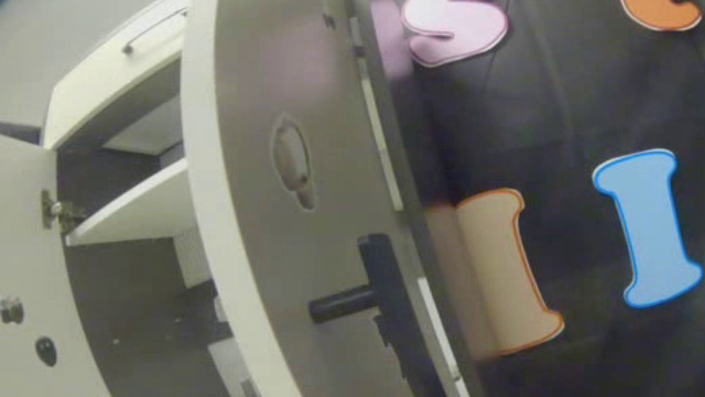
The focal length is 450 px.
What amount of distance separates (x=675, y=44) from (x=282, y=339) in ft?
2.17

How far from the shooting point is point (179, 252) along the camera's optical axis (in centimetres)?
81.9

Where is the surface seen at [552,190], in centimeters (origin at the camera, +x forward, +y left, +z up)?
(54.1, -26.3, 1.8)

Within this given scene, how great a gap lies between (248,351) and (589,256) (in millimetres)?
528

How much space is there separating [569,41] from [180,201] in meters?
0.59

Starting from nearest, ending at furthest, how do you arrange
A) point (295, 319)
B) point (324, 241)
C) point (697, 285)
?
point (295, 319)
point (324, 241)
point (697, 285)

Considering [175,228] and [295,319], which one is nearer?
[295,319]

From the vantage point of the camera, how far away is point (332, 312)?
14.5cm

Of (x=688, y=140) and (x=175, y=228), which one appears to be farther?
(x=175, y=228)

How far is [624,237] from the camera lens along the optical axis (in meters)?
0.49

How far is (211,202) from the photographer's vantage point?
0.12m

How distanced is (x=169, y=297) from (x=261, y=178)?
0.70m

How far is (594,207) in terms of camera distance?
20.25 inches

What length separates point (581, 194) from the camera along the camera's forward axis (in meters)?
0.52

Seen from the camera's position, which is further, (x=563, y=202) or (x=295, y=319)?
(x=563, y=202)

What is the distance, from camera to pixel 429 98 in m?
0.64

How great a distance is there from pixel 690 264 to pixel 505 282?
10.48 inches

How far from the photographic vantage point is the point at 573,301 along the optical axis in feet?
1.71

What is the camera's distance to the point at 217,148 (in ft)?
0.41

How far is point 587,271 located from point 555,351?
142 millimetres

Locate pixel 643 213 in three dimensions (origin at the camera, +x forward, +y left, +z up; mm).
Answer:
(483, -376, -8)

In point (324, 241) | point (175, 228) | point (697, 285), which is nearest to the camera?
point (324, 241)

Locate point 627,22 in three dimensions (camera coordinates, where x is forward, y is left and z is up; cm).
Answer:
(51.6, -35.5, 32.5)
